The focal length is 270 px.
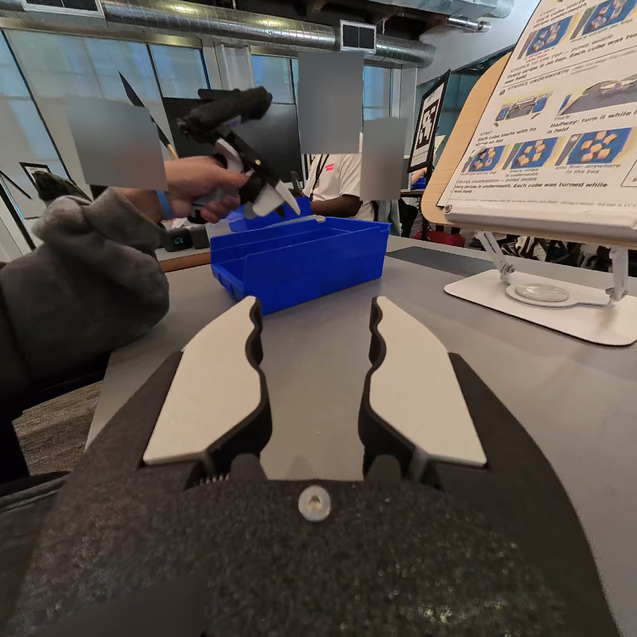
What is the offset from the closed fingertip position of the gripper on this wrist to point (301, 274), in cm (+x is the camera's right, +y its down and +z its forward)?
(-2.7, -6.0, 28.2)

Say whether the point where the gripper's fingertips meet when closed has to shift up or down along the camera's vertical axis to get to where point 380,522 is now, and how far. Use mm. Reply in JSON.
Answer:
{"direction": "down", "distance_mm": 45}

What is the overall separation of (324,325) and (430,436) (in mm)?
317

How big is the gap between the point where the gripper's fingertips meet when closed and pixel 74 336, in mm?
348

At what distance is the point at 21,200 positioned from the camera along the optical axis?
3.690 metres

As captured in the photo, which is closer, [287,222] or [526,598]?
[526,598]

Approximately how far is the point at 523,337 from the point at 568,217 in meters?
0.133

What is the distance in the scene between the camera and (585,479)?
17.2cm

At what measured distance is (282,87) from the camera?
14.659 ft

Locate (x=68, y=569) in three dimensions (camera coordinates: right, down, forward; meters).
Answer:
(-0.041, 0.042, 0.044)

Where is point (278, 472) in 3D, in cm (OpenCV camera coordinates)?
(-2.9, 11.1, 19.4)

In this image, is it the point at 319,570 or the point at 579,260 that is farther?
the point at 579,260

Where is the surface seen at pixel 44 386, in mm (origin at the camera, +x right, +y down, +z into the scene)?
(-339, 84, 330)

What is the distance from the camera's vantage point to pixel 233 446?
6.6 centimetres

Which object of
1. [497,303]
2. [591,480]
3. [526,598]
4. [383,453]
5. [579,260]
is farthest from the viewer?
[579,260]

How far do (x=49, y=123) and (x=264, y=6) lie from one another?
3.382 m

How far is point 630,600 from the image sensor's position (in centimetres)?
12.4

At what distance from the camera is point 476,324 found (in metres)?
0.349

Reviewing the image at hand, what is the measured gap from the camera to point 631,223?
22.3cm

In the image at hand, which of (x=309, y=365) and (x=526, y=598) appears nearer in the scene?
(x=526, y=598)

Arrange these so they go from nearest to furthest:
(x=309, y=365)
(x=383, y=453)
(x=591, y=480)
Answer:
(x=383, y=453)
(x=591, y=480)
(x=309, y=365)

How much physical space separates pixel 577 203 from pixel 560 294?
0.524ft

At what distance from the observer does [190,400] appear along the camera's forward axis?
2.89 inches

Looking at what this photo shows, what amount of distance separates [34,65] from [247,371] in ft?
19.130

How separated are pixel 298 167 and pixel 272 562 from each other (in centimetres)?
460.8

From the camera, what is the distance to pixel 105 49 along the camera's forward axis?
11.741 ft

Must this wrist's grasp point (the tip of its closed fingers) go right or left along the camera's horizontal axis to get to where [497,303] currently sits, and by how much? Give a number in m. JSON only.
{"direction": "right", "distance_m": 0.261}
